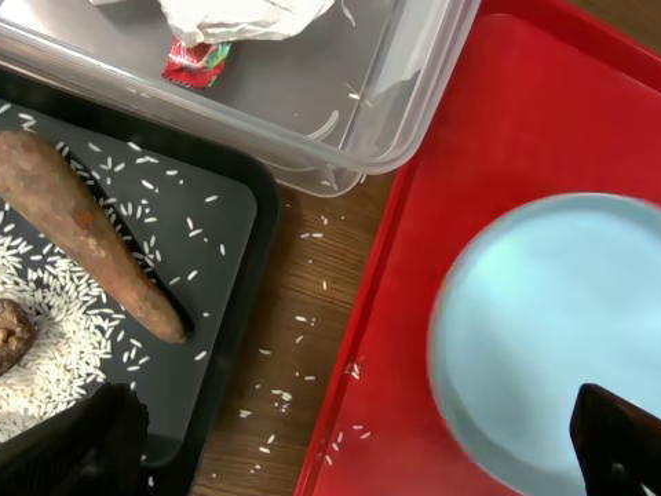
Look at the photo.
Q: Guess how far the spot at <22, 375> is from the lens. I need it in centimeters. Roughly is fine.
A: The spot at <22, 375> sits about 23 centimeters away.
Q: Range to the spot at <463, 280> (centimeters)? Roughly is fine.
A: I'd estimate 25 centimeters.
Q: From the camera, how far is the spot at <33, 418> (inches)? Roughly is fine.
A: Maybe 9 inches.
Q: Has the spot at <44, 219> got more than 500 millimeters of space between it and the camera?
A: No
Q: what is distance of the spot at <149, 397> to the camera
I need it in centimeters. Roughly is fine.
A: The spot at <149, 397> sits about 25 centimeters away.
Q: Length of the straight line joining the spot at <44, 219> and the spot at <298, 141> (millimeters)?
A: Somewhere around 132 millimeters.
